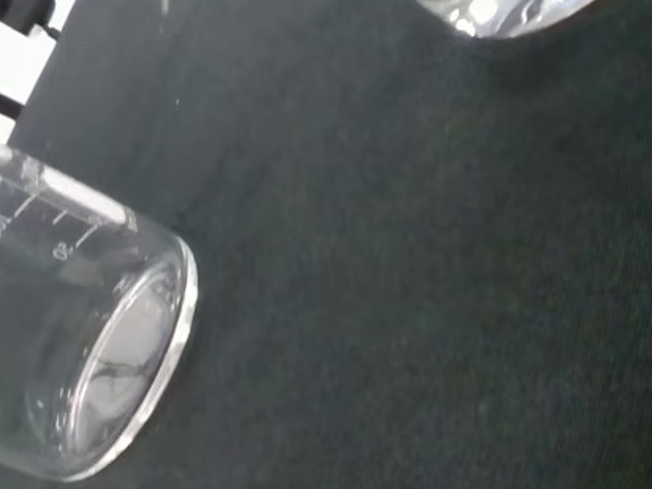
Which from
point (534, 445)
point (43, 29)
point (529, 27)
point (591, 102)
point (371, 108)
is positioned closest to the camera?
point (534, 445)

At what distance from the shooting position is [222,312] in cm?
20.3

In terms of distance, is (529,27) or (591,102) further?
(529,27)

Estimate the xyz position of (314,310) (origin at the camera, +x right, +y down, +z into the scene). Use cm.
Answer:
(-0.2, 1.2, 17.2)

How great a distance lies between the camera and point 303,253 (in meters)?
0.19

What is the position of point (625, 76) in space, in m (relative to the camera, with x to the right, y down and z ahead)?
(0.041, -0.023, 0.133)

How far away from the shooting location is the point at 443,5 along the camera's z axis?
162 millimetres

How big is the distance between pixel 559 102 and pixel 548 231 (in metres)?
0.02

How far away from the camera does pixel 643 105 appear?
0.418 feet

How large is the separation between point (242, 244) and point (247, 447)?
55mm

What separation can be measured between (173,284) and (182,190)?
0.162ft

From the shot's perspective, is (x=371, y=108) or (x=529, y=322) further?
(x=371, y=108)

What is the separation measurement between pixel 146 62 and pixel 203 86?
0.265ft

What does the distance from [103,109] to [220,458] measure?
236mm

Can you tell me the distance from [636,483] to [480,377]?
3.0 cm

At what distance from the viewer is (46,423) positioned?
0.666ft

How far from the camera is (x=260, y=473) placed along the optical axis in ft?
0.53

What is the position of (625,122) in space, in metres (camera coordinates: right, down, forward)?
(0.040, -0.016, 0.128)

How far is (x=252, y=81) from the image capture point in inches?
10.06

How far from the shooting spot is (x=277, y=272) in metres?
0.19

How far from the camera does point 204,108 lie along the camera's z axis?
0.28 meters

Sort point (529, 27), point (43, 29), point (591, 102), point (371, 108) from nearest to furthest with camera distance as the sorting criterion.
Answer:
point (591, 102), point (529, 27), point (371, 108), point (43, 29)
